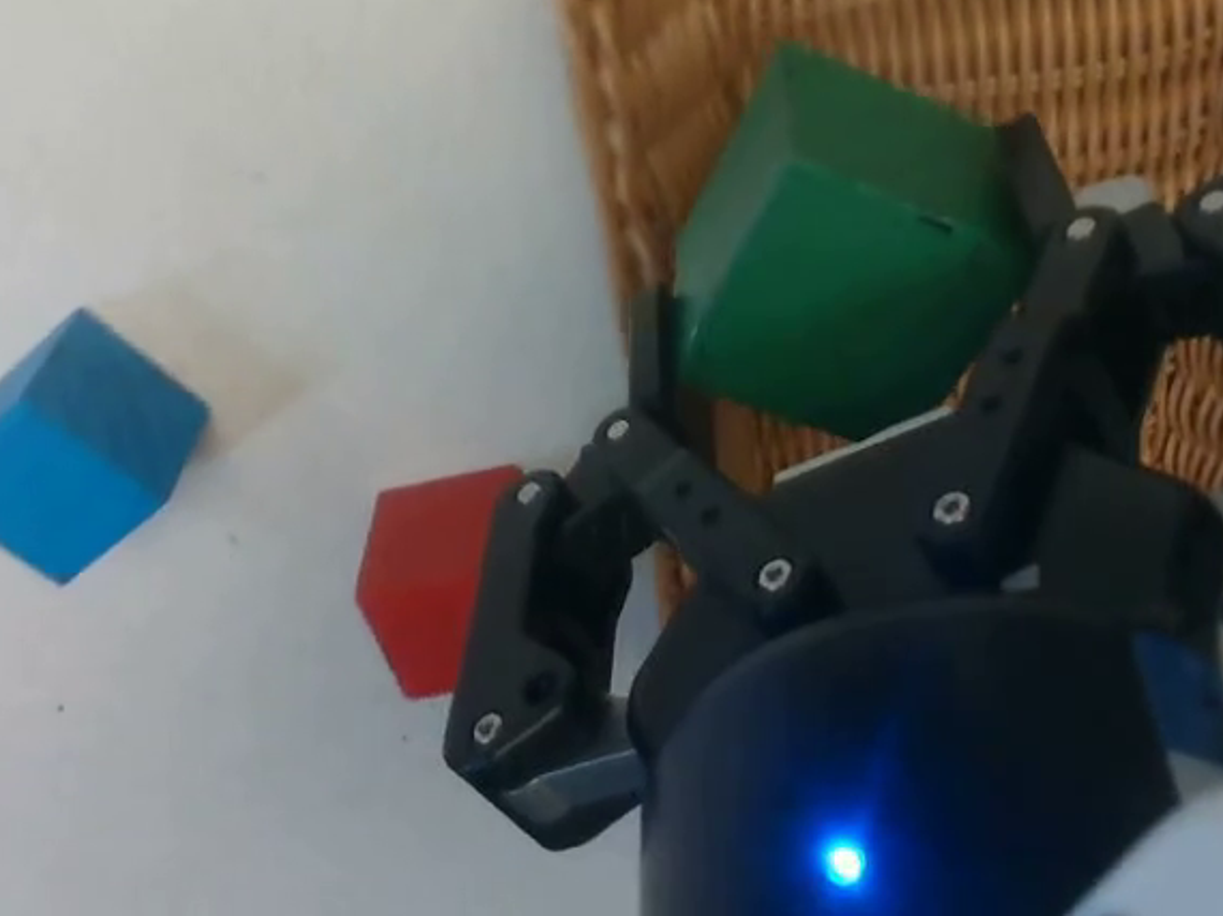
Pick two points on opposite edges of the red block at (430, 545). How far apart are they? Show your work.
True size: about 6.5 cm
Endpoints: (390, 668), (453, 476)
Apparent size = sqrt((453 - 390)^2 + (668 - 476)^2) = 202 px
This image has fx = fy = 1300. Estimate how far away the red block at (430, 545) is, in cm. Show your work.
Distance from the camera = focal length * true size / apparent size = 1300 * 6.5 / 202 = 41.8 cm
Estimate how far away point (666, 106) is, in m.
0.316
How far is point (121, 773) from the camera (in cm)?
51.7
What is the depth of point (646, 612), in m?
0.471
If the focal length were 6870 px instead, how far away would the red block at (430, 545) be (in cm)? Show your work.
Distance from the camera = focal length * true size / apparent size = 6870 * 6.5 / 202 = 221.1 cm
